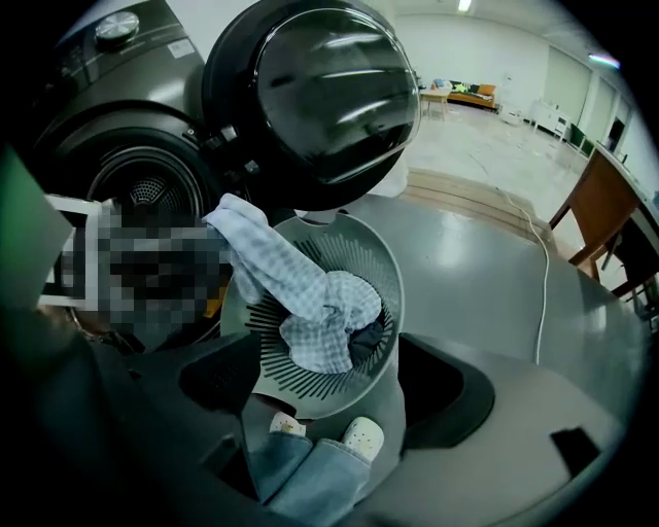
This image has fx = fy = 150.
- nearer to lens (pixel (409,199) / pixel (202,339)): pixel (202,339)
- pixel (280,354) depth estimate: 33.2 centimetres
- est. distance pixel (409,199) to pixel (301,163): 74.3 centimetres
- pixel (382,387) compared to pixel (301,163), nearer: pixel (301,163)
- sensor-to-pixel (382,304) distance: 39.8 centimetres
- depth to pixel (308,340): 35.1 centimetres
- spatial distance pixel (382,304) to pixel (202,339): 45.4 centimetres
